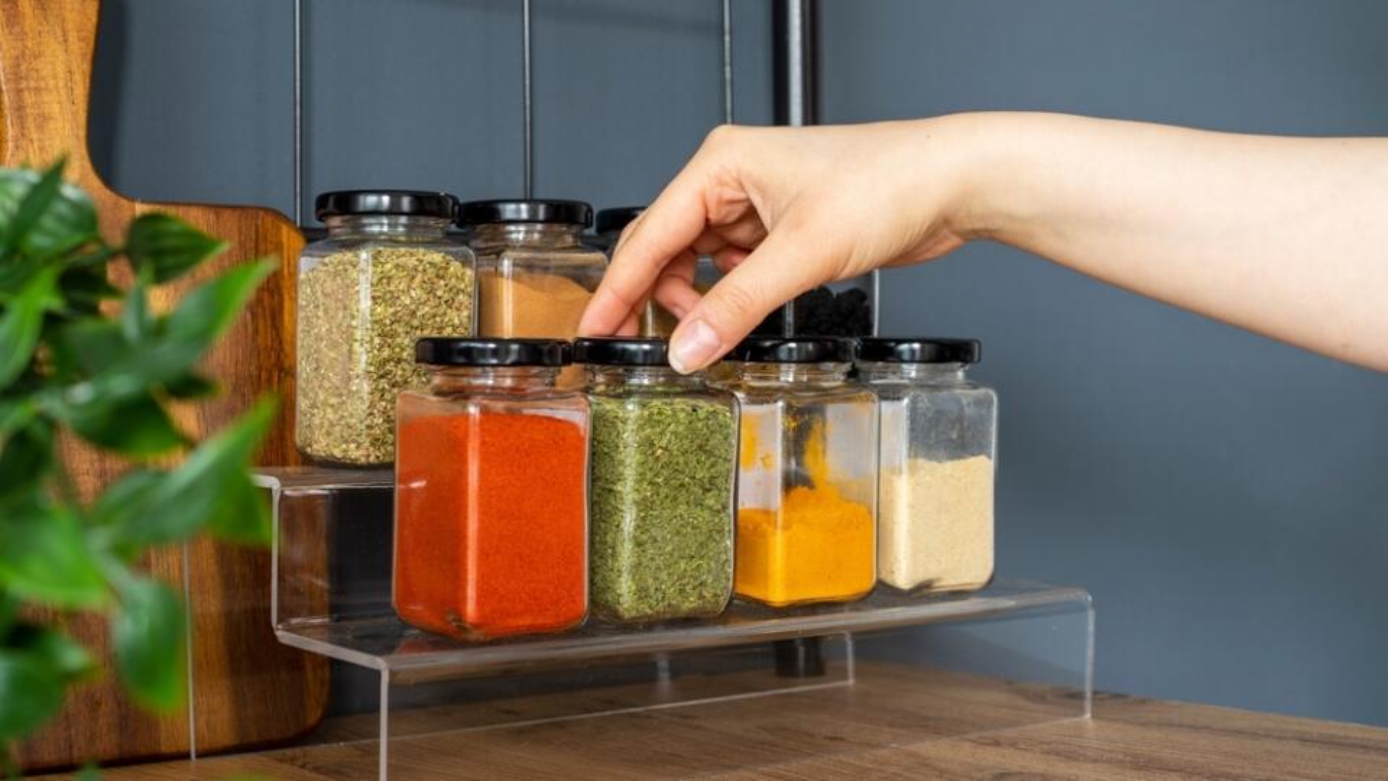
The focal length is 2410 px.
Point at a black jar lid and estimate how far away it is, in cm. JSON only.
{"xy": [493, 352], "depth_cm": 77.4}
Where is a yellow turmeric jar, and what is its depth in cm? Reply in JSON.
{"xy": [804, 473], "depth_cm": 88.5}
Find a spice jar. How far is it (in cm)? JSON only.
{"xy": [492, 492], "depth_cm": 78.8}
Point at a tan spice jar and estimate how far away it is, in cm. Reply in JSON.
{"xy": [373, 314], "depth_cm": 83.7}
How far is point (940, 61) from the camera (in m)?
1.15
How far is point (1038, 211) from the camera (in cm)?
81.8
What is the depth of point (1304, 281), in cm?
78.8
